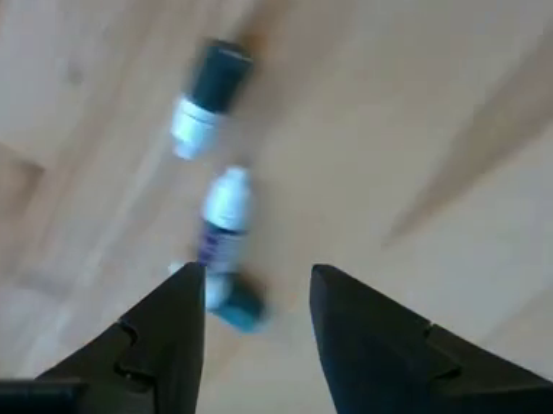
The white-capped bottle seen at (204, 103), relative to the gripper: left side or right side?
Confirmed: left.
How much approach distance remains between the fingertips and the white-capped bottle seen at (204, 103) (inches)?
Something like 3.3 inches.
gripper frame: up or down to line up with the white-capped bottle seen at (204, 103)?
It's up.
